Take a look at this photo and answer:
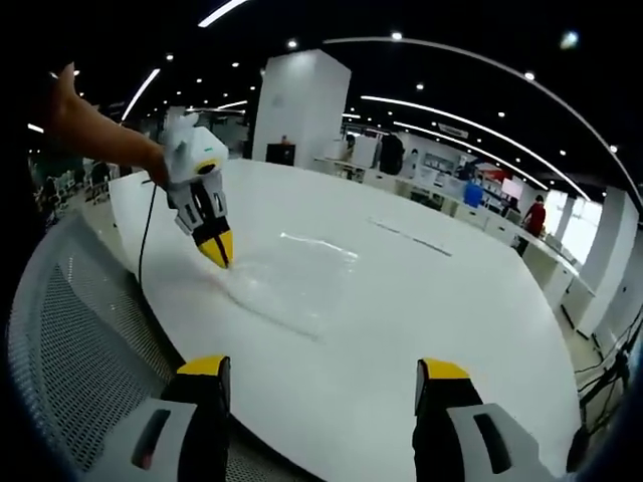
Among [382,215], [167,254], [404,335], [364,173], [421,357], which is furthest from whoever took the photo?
[364,173]

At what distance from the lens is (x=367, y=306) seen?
30.3 cm

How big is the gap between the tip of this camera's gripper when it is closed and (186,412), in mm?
98

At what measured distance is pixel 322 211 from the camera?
2.107 ft

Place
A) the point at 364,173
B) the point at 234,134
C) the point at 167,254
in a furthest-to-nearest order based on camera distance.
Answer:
the point at 234,134 → the point at 364,173 → the point at 167,254

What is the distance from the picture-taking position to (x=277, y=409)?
6.16 inches

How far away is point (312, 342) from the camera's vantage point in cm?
23.3

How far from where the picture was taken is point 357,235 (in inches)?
20.71

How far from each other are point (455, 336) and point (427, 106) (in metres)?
4.73

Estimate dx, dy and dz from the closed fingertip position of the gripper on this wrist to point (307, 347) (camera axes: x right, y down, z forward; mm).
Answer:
(-26, 47, 98)

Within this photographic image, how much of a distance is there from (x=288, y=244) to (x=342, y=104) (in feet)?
9.92

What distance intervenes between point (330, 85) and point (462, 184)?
2.10 m

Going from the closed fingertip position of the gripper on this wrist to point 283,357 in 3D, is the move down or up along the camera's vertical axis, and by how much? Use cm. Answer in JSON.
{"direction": "down", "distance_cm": 5.2}

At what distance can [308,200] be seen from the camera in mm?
728

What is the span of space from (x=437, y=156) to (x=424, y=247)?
5048 mm

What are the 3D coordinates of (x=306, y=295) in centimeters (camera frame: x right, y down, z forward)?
(-2.0, 5.4, 30.3)

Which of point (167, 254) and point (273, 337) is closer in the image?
point (273, 337)

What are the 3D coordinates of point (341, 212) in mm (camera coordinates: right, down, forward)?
(64, -147, 666)

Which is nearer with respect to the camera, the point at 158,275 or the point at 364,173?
the point at 158,275

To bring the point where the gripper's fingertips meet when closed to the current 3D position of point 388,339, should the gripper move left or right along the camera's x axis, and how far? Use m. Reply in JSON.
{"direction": "right", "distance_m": 0.076}

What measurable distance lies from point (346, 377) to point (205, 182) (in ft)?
0.97

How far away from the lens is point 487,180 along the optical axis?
3.63m

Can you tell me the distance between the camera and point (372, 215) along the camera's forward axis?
2.313 ft

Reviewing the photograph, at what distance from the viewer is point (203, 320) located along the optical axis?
226mm

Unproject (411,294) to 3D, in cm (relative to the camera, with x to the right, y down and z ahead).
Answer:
(15.8, 6.4, 34.5)

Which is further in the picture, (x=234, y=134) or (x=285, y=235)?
(x=234, y=134)

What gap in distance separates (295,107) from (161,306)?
101.38 inches
